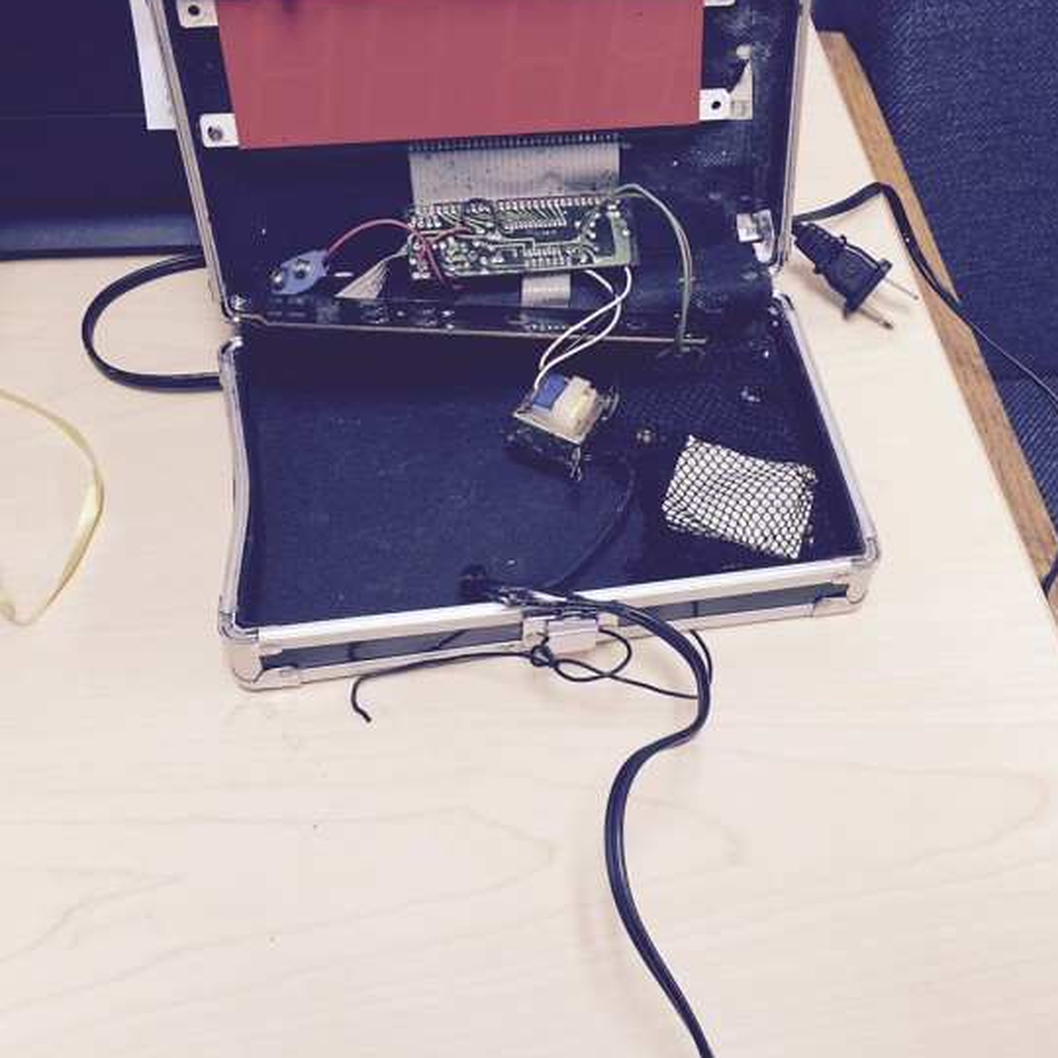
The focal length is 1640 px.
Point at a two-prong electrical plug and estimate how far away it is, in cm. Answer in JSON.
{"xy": [843, 267], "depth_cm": 60.4}
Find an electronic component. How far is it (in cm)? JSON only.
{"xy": [463, 59], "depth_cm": 52.2}
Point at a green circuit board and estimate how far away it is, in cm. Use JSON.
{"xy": [522, 236], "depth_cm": 54.9}
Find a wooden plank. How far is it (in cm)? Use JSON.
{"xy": [986, 404], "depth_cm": 60.6}
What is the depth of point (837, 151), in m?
0.657
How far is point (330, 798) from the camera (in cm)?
49.6
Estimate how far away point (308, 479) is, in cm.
53.2
